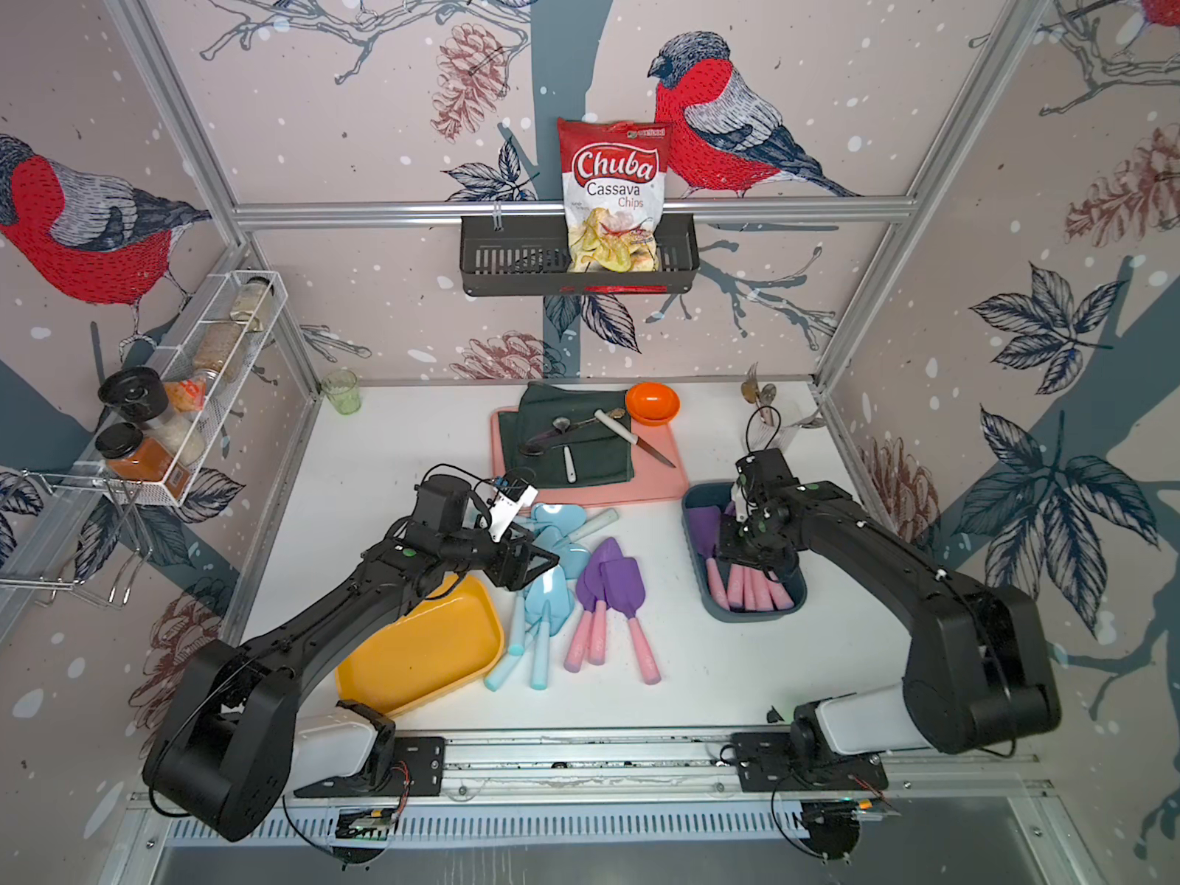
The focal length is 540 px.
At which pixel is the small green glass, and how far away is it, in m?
(341, 386), 1.186 m
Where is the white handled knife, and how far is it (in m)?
(602, 417), 1.140 m
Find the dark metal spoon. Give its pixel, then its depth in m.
(535, 446), 1.102 m
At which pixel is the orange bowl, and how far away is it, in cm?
(646, 403), 112.8 cm
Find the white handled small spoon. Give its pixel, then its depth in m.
(569, 464), 1.071 m
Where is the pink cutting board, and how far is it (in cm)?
(660, 473), 106.7 cm
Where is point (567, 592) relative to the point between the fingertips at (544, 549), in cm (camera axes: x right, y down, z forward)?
3.9, 9.1, 8.3
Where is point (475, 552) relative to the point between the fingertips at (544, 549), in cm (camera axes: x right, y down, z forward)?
-9.4, -1.8, -9.5
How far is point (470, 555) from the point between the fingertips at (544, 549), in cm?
14.1
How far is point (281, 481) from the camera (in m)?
1.129
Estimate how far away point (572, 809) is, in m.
0.724
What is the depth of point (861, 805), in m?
0.708
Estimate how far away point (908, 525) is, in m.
1.003
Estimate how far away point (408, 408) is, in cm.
118.2
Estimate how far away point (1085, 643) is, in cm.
67.8
